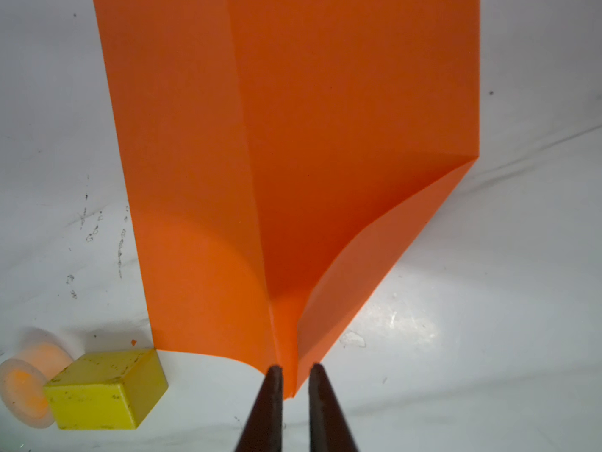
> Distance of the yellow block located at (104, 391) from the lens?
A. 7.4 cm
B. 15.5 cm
B. 15.5 cm
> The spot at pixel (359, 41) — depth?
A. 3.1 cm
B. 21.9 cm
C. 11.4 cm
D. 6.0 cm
C. 11.4 cm
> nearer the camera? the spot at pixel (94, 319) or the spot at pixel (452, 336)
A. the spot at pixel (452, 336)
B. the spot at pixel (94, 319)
A. the spot at pixel (452, 336)
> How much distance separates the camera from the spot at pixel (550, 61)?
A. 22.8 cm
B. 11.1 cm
B. 11.1 cm
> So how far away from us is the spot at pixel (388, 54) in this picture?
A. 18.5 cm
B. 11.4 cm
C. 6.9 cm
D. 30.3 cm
B. 11.4 cm
